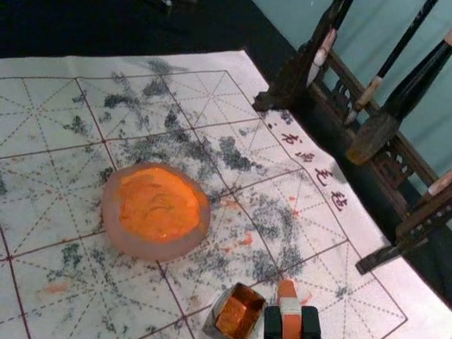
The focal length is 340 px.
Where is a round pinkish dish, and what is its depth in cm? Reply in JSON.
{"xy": [148, 249], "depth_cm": 28.4}
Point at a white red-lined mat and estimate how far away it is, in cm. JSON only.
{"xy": [432, 325], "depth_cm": 34.4}
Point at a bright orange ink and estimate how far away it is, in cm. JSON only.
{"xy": [155, 205], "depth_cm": 30.7}
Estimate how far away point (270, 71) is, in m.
0.519
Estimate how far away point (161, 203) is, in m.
0.310
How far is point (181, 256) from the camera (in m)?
0.299
